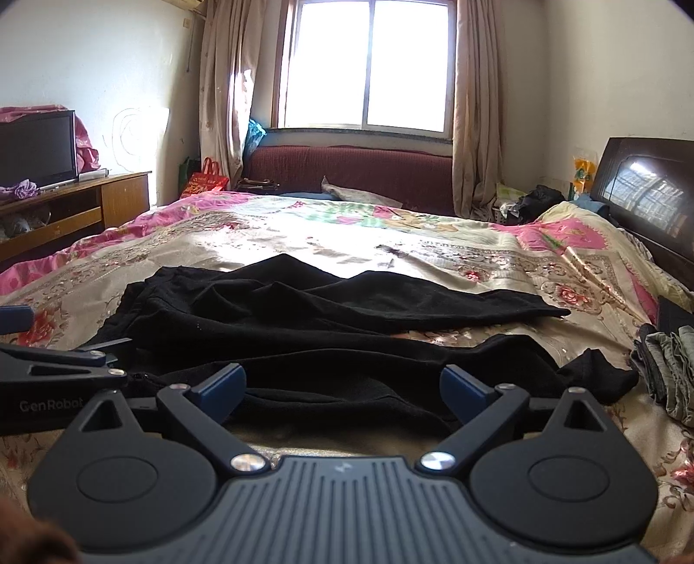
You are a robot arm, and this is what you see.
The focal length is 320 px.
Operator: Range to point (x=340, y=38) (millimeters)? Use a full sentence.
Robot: From the viewpoint of this photo, point (x=340, y=38) is 2061 mm away.
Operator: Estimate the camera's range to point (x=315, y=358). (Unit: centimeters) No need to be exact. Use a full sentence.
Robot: Measured from the camera, point (x=315, y=358) is 34 cm away.
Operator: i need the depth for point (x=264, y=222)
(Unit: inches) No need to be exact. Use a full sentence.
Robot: Point (x=264, y=222) has a depth from the camera of 36 in.
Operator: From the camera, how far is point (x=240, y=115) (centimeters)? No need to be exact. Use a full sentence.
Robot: The range from the camera to point (x=240, y=115) is 217 cm.
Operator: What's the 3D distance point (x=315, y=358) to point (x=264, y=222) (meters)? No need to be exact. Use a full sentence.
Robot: The distance separating point (x=315, y=358) and point (x=264, y=222) is roughly 0.68 m.
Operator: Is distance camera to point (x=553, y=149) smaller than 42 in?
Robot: no
